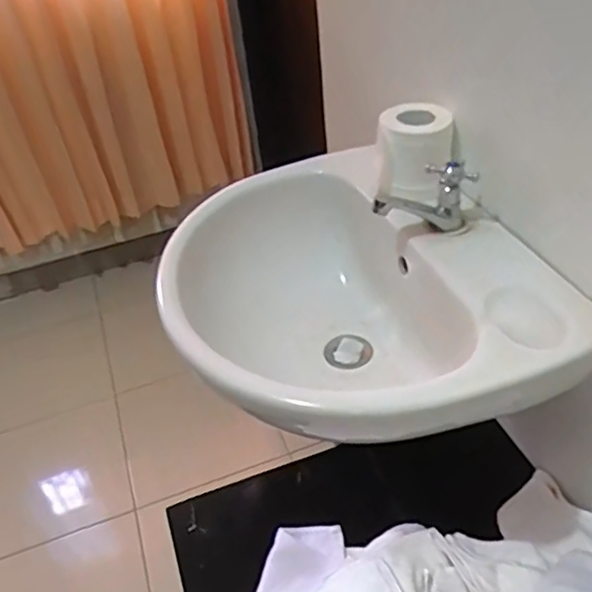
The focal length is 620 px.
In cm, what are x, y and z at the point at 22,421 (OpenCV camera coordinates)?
(-73.6, 33.7, 167.7)

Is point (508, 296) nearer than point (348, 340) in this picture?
Yes

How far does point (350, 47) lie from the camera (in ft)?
3.965

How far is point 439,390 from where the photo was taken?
0.567m

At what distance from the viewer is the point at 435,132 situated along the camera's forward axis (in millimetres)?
768

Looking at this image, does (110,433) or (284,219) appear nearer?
(284,219)

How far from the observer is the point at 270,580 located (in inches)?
29.99

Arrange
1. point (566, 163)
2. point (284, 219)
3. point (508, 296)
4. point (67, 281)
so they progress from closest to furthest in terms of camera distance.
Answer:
point (508, 296) < point (566, 163) < point (284, 219) < point (67, 281)

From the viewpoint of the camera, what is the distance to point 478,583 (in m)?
0.637

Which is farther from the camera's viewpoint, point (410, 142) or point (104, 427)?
point (104, 427)

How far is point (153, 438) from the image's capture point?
2.058m

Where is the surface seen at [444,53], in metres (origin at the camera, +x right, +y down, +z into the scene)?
(0.300, -0.488, 1.255)

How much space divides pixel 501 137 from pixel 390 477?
496 millimetres

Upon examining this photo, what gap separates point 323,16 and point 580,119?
1.808ft

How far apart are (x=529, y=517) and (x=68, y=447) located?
148.5cm

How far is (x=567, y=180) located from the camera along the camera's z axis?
0.763 m

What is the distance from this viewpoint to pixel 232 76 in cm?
192.6

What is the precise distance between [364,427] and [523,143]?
0.424m

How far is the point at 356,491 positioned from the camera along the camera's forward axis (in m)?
0.908

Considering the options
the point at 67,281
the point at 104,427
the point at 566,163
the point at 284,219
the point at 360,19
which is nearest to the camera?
the point at 566,163

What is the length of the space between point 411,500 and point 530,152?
1.693ft

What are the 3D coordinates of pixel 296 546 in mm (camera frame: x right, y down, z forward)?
(1, 316, 788)

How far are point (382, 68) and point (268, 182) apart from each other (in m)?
0.588
